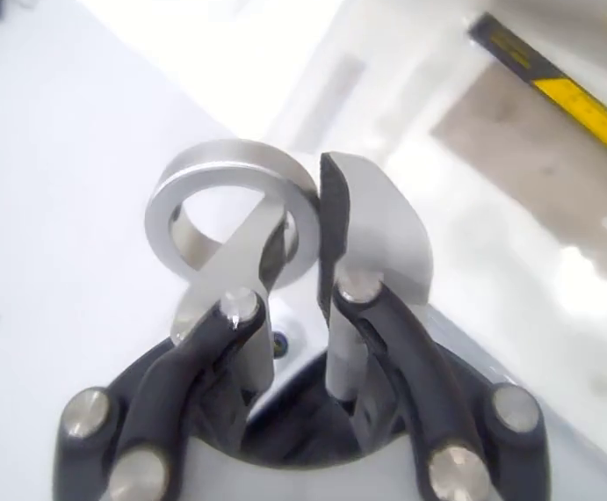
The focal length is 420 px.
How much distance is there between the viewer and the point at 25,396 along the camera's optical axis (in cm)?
169.4

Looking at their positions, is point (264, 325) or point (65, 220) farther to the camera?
point (65, 220)

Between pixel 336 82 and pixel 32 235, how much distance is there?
5.822ft

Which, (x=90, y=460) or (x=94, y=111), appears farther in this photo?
(x=94, y=111)

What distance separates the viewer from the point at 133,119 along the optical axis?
4.544 feet

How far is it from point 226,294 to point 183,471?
0.035m

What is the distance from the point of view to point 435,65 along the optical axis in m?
0.256

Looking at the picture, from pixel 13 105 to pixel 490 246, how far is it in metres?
2.016

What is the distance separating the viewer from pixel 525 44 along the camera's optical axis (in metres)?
0.223

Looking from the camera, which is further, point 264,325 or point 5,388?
point 5,388

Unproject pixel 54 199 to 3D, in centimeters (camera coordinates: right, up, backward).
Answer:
(-93.4, 18.5, -156.1)

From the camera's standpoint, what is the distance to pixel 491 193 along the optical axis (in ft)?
0.822

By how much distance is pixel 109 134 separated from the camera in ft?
4.710

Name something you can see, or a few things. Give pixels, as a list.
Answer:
- silver metal ring (234, 214)

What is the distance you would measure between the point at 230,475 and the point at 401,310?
0.043 m

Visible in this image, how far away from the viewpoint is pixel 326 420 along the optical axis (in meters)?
0.814

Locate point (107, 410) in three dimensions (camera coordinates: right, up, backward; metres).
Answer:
(-0.033, -0.027, -0.074)

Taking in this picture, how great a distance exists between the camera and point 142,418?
7.0 cm
